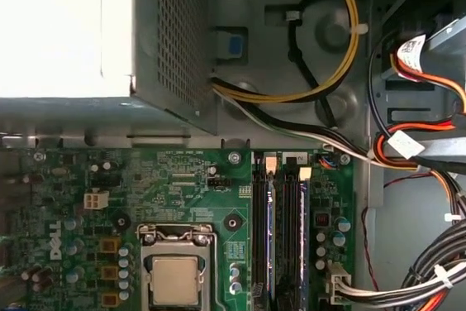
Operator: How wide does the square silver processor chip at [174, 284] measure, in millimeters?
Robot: Approx. 31 mm.
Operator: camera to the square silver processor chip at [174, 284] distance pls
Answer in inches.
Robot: Approx. 8.5 in.
